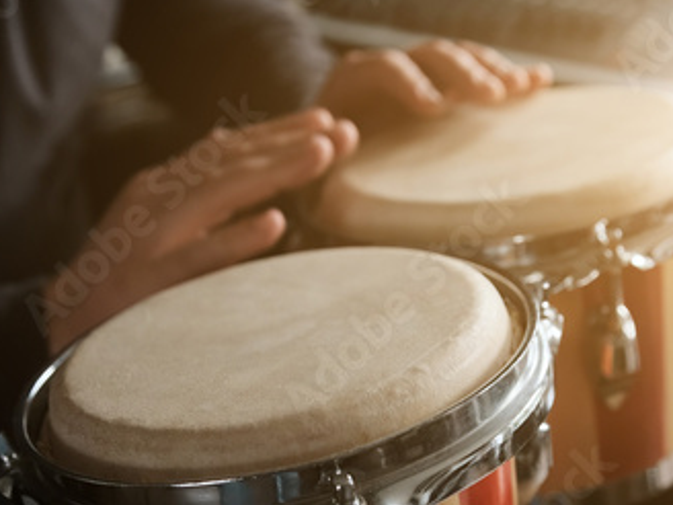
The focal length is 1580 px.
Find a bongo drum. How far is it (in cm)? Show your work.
Pixel: (294, 417)
Opposite edges: (3, 458), (548, 380)
Size in pixels = sqrt((548 - 3)**2 + (458 - 380)**2) = 551 px
True size ~ 20.1 cm
Depth = focal length * true size / size in pixels = 1580 * 20.1 / 551 = 57.6 cm
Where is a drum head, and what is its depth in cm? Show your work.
Pixel: (278, 364)
Opposite edges: (48, 421), (507, 311)
Size in pixels = sqrt((507 - 48)**2 + (421 - 311)**2) = 472 px
True size ~ 17.7 cm
Depth = focal length * true size / size in pixels = 1580 * 17.7 / 472 = 59.2 cm
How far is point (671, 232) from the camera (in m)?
0.680
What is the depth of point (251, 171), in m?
0.720
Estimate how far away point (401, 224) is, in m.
0.691
